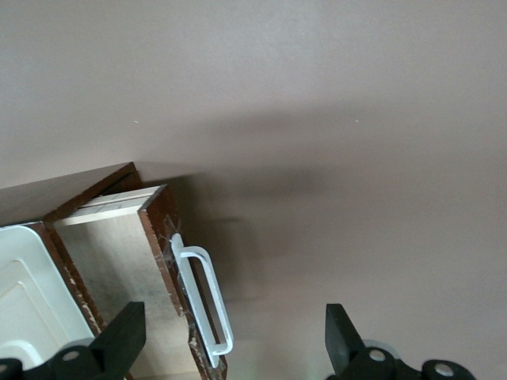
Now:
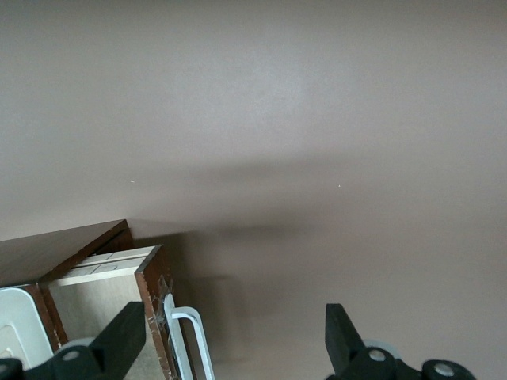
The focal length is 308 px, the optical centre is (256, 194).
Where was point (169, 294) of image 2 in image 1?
[177, 234]
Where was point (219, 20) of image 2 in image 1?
out of view
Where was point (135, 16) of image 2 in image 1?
out of view
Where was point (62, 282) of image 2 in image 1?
[69, 221]
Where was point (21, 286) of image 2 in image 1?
[27, 225]
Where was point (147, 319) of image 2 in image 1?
[155, 258]
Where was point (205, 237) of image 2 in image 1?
[214, 179]
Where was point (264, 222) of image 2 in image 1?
[276, 162]
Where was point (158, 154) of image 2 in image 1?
[160, 90]
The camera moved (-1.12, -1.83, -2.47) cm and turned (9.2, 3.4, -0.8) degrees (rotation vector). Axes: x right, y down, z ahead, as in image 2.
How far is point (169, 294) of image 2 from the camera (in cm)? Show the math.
In image 1: (177, 234)
Lens distortion: small
Corrected for the turn = (177, 234) rotated by (-9.2, -3.4, 0.8) degrees = (153, 286)
Shift in x = 153 - 169 = -16 px
Pixels from centre = 153 - 256 = -103 px
Depth = (focal length * move right - pixels from centre * move ahead) / shift = (308 * (-1.12) - (-103) * (-2.47)) / (-16) = (-344.96 - 254.41) / (-16) = -599.37 / (-16) = 37.5 cm
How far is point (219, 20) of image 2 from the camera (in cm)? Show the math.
In image 1: out of view, so can't triangulate
Depth by eye ~ 43.5 cm
